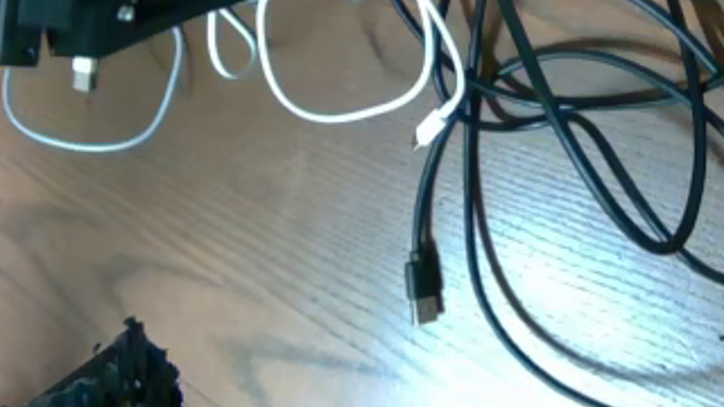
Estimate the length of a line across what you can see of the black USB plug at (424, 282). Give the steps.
True size ≈ 3.6 cm
Edges: (420, 248), (429, 322)
Size in pixels = √((429 − 420)² + (322 − 248)²) = 75 px
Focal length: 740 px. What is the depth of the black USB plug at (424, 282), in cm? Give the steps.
Depth = focal length × true size ÷ size in pixels = 740 × 3.6 ÷ 75 = 35.5 cm
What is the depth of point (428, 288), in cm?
35.2
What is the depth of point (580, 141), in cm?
32.0
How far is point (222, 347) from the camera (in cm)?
42.6
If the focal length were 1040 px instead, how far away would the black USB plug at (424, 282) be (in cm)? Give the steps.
Depth = focal length × true size ÷ size in pixels = 1040 × 3.6 ÷ 75 = 49.9 cm
